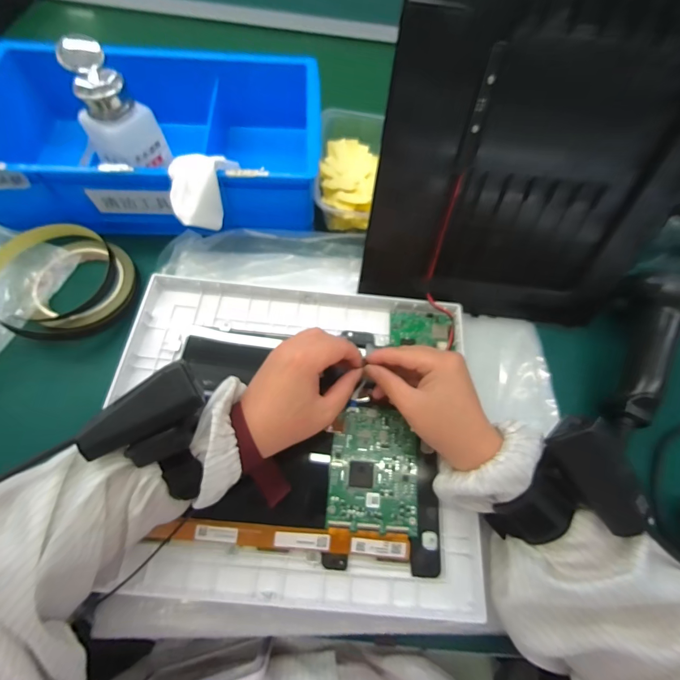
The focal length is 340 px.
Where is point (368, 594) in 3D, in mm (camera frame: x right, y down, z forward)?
(21, 187, 249)

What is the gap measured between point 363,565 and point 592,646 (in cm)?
14.4

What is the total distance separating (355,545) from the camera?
25.4cm

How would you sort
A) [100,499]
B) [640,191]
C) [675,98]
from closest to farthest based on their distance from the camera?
[100,499], [675,98], [640,191]

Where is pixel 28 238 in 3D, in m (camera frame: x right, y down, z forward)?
(-0.314, -0.102, 0.343)

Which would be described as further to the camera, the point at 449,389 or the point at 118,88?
the point at 118,88

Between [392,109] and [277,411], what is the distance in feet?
0.74

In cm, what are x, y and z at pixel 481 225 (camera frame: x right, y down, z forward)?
(12.1, -9.8, 29.0)

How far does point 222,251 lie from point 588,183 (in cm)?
33.4

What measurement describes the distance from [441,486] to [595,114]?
0.28 m

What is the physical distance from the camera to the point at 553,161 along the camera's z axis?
0.845 feet

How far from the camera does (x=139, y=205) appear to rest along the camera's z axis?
1.123 feet

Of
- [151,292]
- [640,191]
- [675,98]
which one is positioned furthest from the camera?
[151,292]

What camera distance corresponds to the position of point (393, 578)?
9.96 inches

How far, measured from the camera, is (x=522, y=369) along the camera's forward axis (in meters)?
0.34

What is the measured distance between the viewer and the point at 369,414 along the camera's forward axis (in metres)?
0.29

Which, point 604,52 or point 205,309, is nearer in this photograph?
point 604,52

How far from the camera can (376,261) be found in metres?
0.31

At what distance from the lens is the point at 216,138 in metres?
0.43

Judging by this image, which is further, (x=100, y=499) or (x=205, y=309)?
(x=205, y=309)

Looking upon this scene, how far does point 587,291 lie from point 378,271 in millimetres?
205

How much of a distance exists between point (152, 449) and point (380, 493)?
0.550 ft

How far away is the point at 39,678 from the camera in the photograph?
0.605 ft
